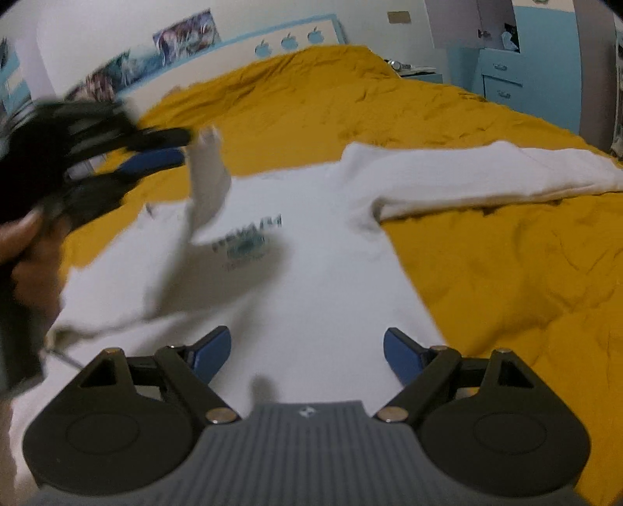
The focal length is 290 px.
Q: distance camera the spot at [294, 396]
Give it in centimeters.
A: Around 16.8 cm.
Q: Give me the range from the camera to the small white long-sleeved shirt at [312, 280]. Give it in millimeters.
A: Around 255 mm.
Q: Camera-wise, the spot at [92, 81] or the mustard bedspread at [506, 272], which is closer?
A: The mustard bedspread at [506, 272].
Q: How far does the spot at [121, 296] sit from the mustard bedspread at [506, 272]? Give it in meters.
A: Around 0.441 m.
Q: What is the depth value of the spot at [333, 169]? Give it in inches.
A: Around 17.0 in.
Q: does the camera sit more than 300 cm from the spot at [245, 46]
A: Nope.
